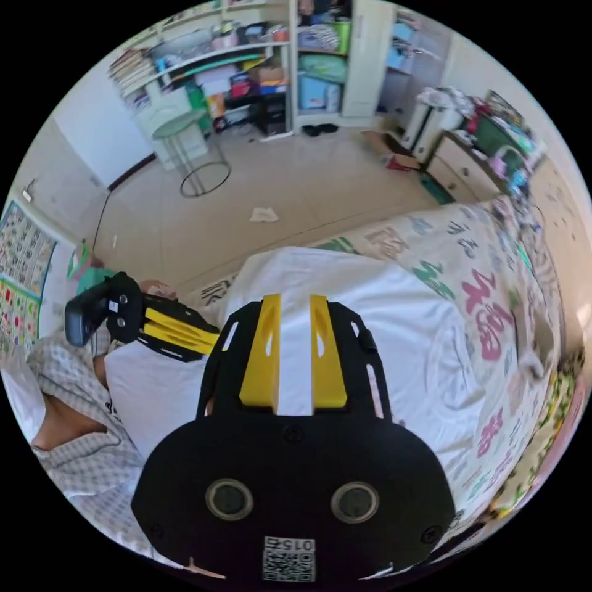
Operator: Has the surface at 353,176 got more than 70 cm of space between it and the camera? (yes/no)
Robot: yes
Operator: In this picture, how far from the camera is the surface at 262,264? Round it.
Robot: 27 cm
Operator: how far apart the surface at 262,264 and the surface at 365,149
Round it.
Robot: 157 cm
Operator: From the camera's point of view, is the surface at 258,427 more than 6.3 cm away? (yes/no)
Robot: no
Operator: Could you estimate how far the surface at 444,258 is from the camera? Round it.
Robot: 28 cm
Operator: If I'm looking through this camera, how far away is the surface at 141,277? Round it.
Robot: 77 cm
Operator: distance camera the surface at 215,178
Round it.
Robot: 93 cm
